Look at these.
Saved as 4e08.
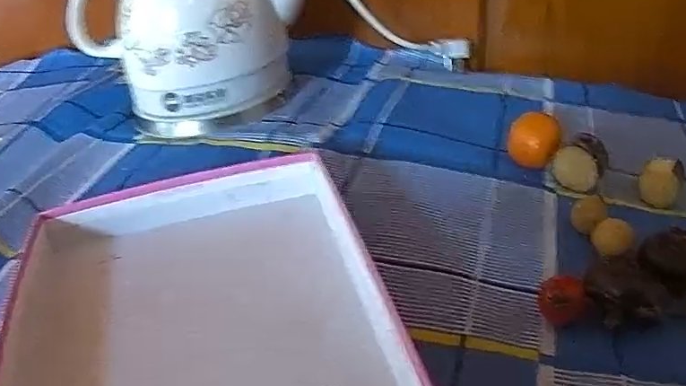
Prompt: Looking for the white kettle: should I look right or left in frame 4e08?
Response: left

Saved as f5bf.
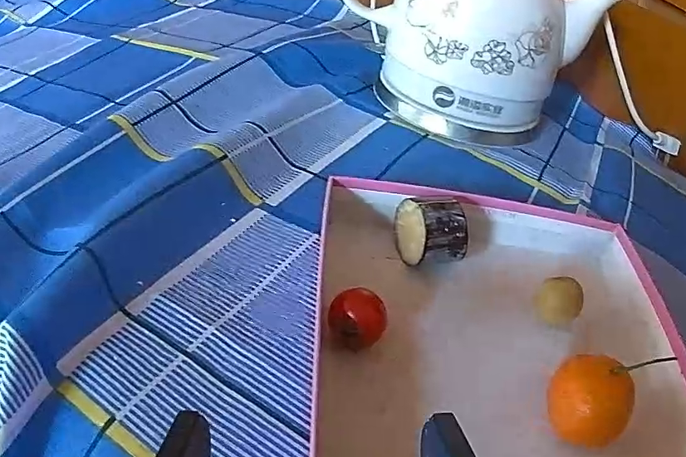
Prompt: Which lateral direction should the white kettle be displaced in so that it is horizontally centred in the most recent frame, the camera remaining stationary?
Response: left

